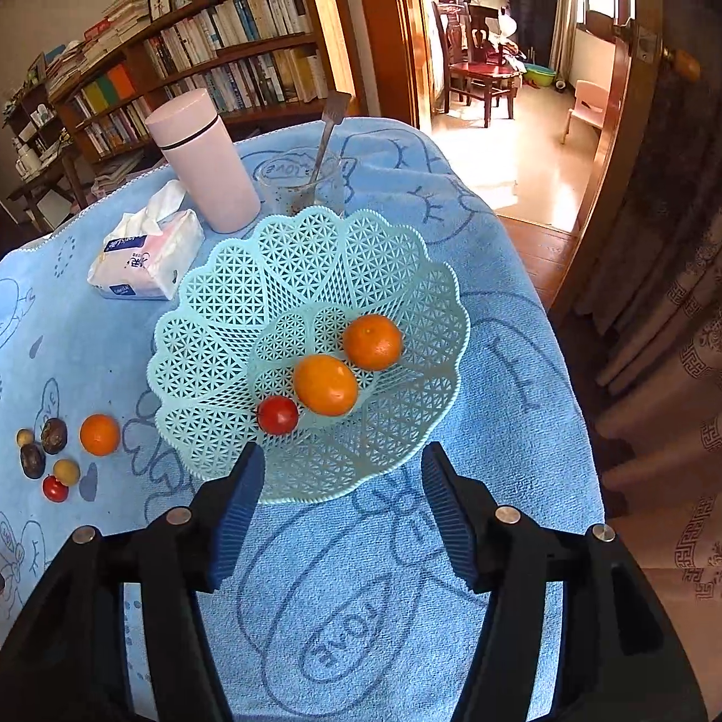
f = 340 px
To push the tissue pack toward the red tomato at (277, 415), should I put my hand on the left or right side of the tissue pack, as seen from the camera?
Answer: left
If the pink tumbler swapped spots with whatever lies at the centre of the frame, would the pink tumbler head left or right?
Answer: right
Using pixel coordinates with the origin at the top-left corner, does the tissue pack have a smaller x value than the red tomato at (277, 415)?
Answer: yes
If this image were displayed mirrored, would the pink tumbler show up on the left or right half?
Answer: right
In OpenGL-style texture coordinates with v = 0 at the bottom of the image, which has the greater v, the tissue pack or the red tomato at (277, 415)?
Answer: the tissue pack
